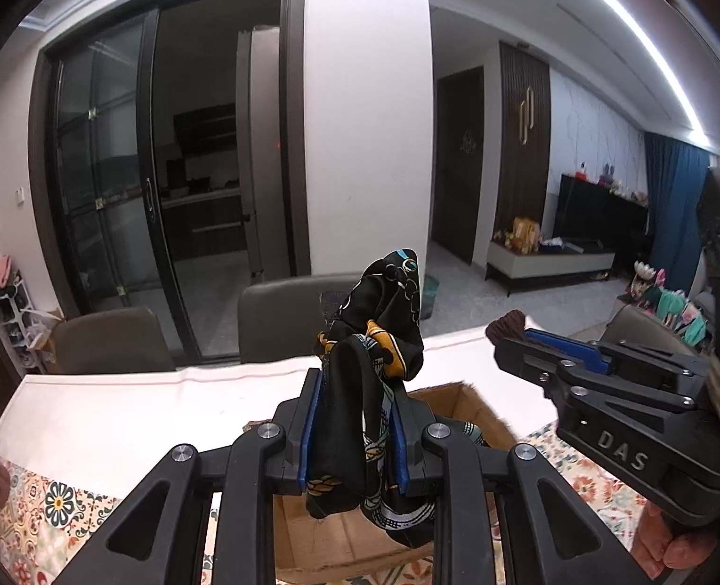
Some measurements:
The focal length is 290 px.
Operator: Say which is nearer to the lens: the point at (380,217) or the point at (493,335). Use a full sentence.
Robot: Checking the point at (380,217) against the point at (493,335), the one with less depth is the point at (493,335).
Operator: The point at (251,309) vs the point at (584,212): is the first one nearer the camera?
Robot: yes
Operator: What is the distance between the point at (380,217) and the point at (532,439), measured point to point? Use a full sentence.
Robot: The distance separating the point at (380,217) and the point at (532,439) is roughly 114.1 cm.
